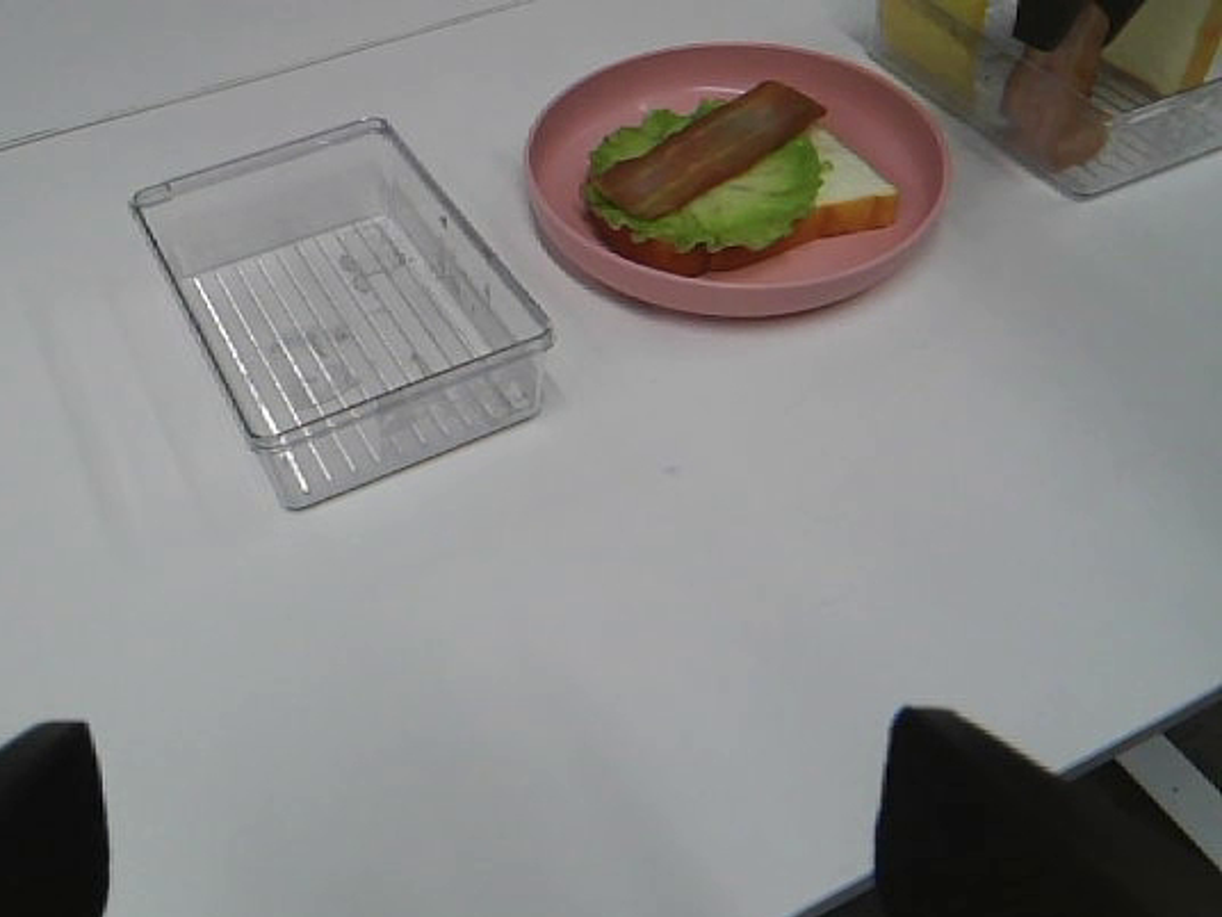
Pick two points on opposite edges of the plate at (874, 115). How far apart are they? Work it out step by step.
Physical size ≈ 20.3 cm
Edges: (527, 180), (947, 180)
Size in pixels = 947 - 527 = 420 px
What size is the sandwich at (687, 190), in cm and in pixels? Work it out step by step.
Physical size ≈ 13.8 cm
Edges: (589, 216), (849, 149)
Size in pixels = √((849 - 589)² + (216 - 149)²) = 268 px
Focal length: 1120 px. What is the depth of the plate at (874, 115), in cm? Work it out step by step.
Distance from the camera = focal length · physical size / size in pixels = 1120 · 20.3 / 420 = 54.1 cm
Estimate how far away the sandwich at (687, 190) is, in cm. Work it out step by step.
Distance from the camera = focal length · physical size / size in pixels = 1120 · 13.8 / 268 = 57.7 cm
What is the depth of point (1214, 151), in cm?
59.7
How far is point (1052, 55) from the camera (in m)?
0.55
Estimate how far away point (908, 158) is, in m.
0.57
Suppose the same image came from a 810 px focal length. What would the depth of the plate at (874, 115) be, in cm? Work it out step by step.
Distance from the camera = focal length · physical size / size in pixels = 810 · 20.3 / 420 = 39.1 cm
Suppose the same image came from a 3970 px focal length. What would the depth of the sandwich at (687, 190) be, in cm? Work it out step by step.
Distance from the camera = focal length · physical size / size in pixels = 3970 · 13.8 / 268 = 204.4 cm
